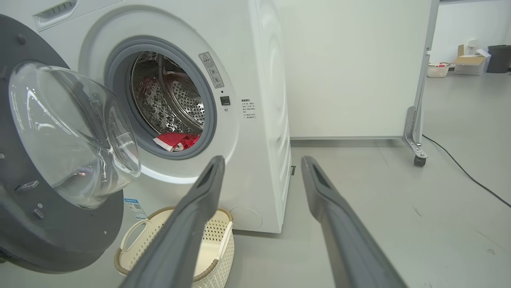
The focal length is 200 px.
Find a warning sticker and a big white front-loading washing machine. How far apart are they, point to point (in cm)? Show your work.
Warning sticker: at (206, 59), depth ≈ 38.7 cm
Big white front-loading washing machine: at (208, 41), depth ≈ 36.2 cm
Gap in the image plane ≈ 2.5 cm
Depth gap = 38.7 − 36.2 = 2.5 cm
Straight-line distance = √(gap in the image plane² + depth gap²) = √(2.5² + 2.5²) = 3.5 cm
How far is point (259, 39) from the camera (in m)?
0.370
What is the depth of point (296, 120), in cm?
97.3
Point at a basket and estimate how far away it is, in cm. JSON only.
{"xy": [215, 232], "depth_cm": 58.1}
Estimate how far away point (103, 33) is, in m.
0.370
